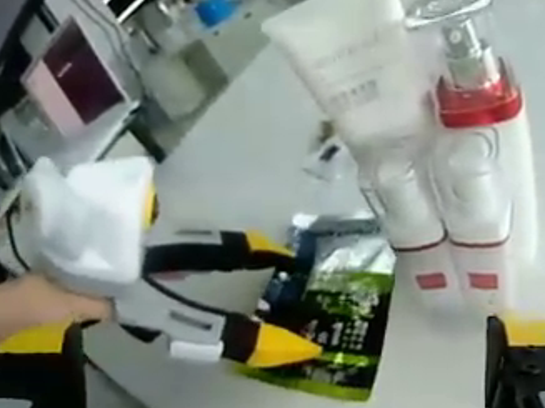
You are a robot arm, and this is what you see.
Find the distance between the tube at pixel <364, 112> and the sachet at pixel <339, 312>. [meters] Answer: roughly 0.150 meters
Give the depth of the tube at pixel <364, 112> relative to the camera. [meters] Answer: roughly 0.152 meters
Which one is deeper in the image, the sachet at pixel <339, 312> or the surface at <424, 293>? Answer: the sachet at pixel <339, 312>
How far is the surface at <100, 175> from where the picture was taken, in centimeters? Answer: roughly 18.1 centimeters
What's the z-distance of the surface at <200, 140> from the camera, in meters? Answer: roughly 0.711 meters
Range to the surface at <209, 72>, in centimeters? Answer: roughly 343.3 centimeters
